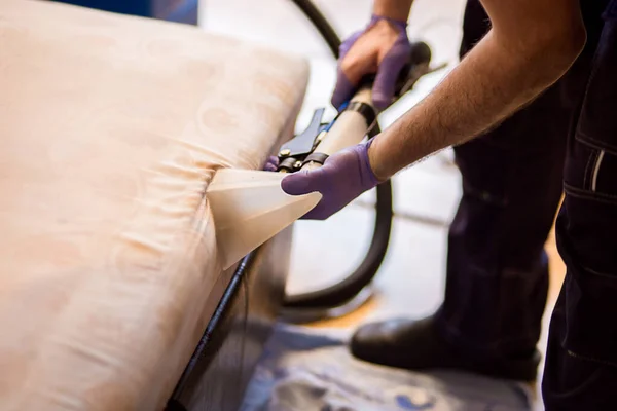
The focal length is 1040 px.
[request] How far is the purple latex glove at 334,181 from me, looking through this camera? A rough figure will do. Write numbers in words.
[reply] Four feet.
[request] For this image, determine the depth of the black shoe at 431,351. A rough figure will do. Write numbers in words.
[reply] Six feet.
[request] Longest side of the black shoe at 431,351 — how long? A rough figure will do. Write numbers in words.
[reply] One foot.
